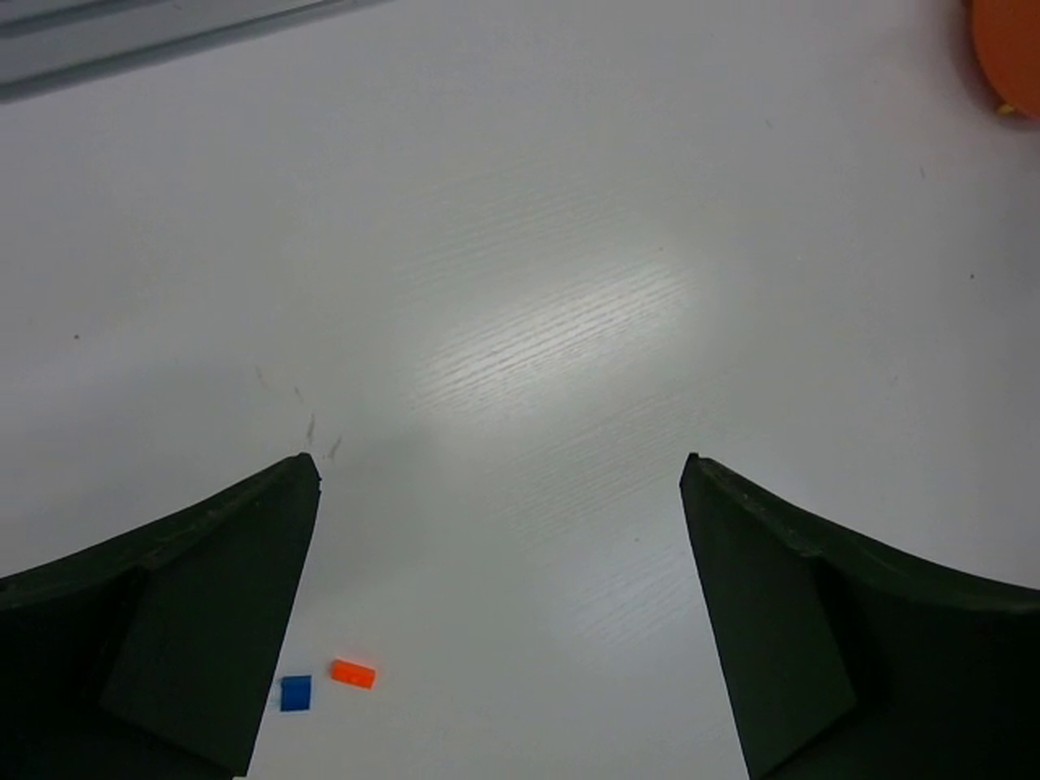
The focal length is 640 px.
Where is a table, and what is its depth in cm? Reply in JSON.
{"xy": [537, 293], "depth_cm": 39.3}
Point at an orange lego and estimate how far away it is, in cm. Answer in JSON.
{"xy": [351, 675], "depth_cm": 35.9}
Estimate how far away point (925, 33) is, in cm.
47.3
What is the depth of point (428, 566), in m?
0.375
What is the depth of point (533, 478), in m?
0.392
